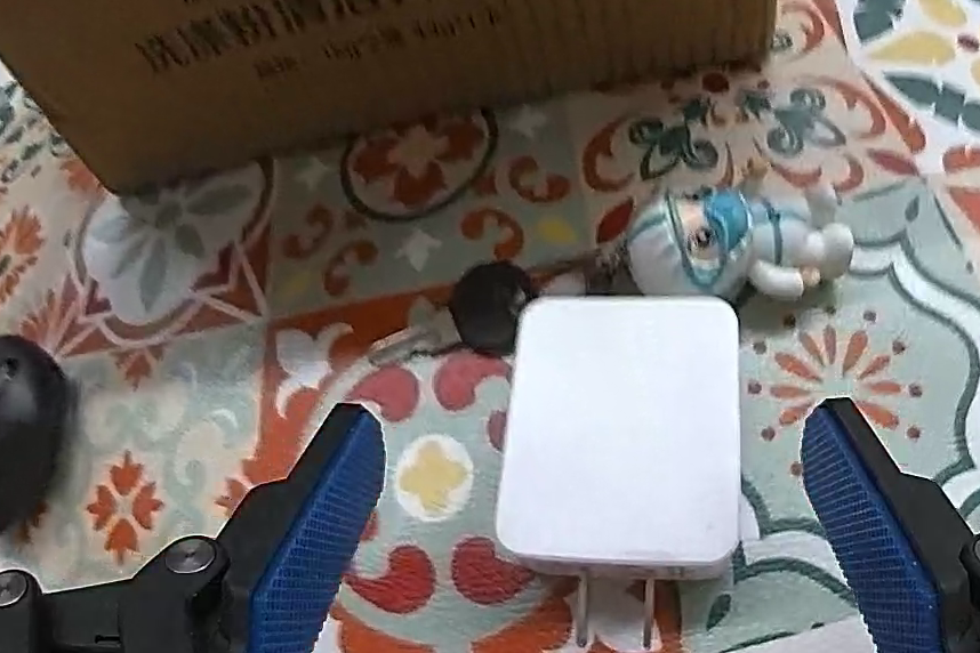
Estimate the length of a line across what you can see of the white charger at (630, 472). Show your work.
Physical size ≈ 4.3 cm
Opposite edges: (501, 472), (739, 472)
Apparent size = 739 − 501 = 238 px
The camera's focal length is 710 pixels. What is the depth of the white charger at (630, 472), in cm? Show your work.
Depth = focal length × physical size ÷ apparent size = 710 × 4.3 ÷ 238 = 12.8 cm
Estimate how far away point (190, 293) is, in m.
0.184
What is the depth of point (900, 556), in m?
0.074
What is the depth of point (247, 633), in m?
0.063
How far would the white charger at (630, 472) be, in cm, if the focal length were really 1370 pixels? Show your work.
Depth = focal length × physical size ÷ apparent size = 1370 × 4.3 ÷ 238 = 24.8 cm
